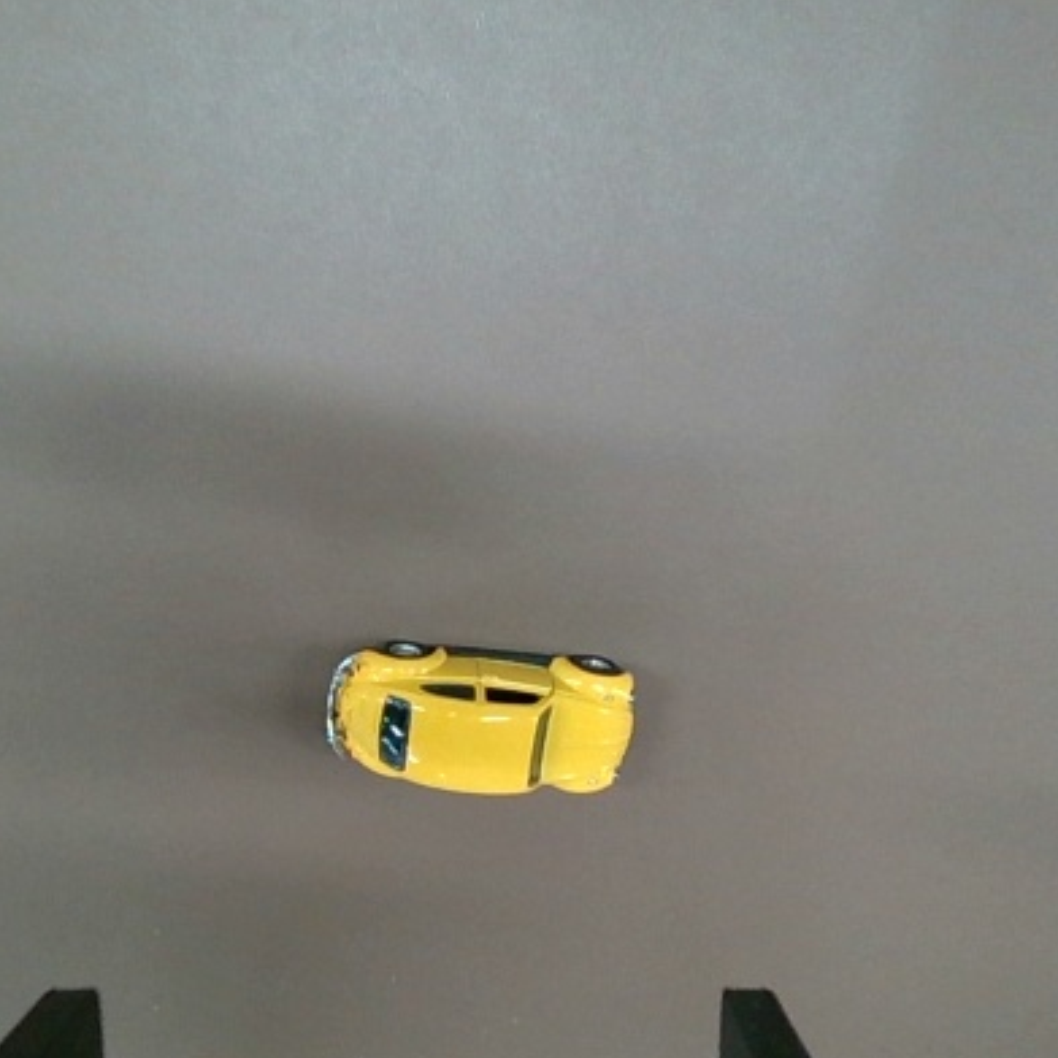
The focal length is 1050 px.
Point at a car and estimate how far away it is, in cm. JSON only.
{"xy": [480, 723], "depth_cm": 35.4}
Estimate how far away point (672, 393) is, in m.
0.36
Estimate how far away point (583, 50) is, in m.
0.32
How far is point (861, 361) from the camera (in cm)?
35.9
